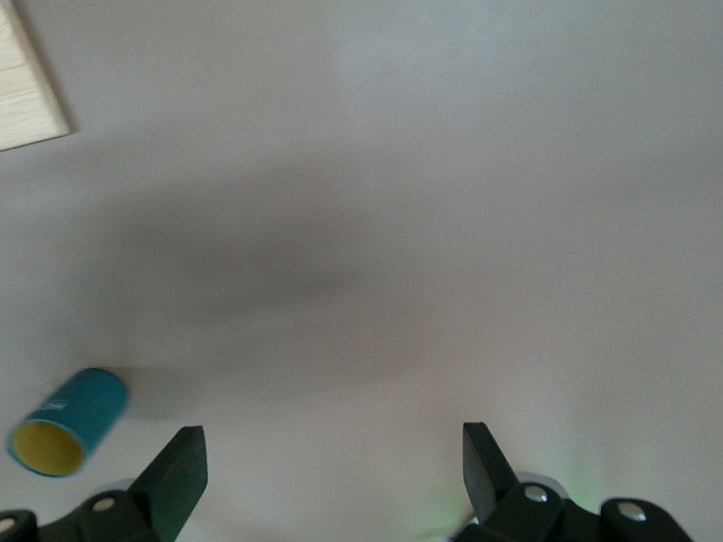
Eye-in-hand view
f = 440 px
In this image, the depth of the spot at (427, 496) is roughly sixty-two centimetres.
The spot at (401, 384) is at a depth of fifty-five centimetres.
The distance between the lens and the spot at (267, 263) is forty-nine centimetres.
